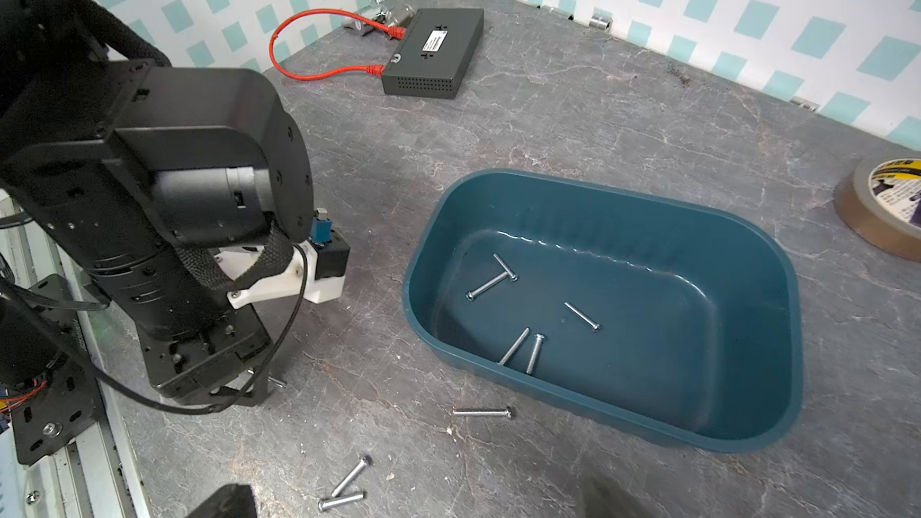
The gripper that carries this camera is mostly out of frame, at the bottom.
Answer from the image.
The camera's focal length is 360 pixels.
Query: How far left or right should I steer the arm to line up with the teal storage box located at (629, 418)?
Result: The sideways correction needed to align the end effector with the teal storage box located at (629, 418) is 12.2 centimeters right.
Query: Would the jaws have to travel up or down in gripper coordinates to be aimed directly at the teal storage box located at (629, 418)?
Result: To aim directly at the teal storage box located at (629, 418), the end effector must shift, in its own frame, down.
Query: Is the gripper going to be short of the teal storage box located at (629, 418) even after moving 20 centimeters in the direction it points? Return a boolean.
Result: False
